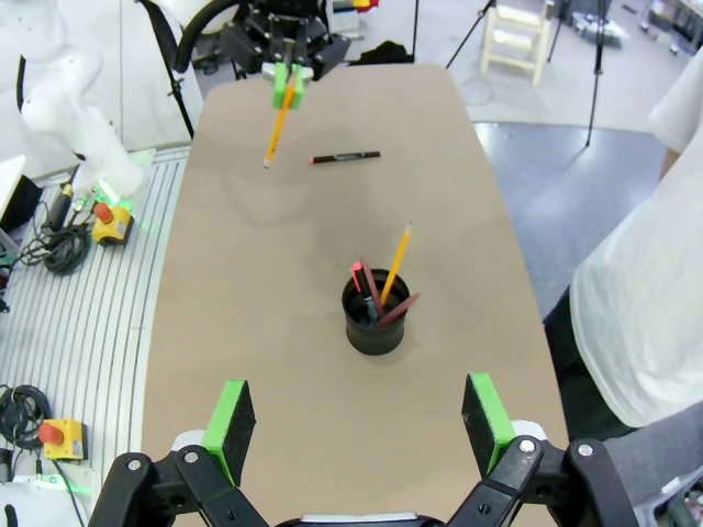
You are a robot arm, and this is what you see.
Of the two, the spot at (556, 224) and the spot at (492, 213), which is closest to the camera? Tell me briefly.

The spot at (492, 213) is the nearer one.

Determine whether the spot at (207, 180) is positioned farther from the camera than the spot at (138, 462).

Yes

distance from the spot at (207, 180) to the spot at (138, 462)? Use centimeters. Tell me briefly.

Close to 71.6 cm.

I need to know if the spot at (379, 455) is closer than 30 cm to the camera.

No

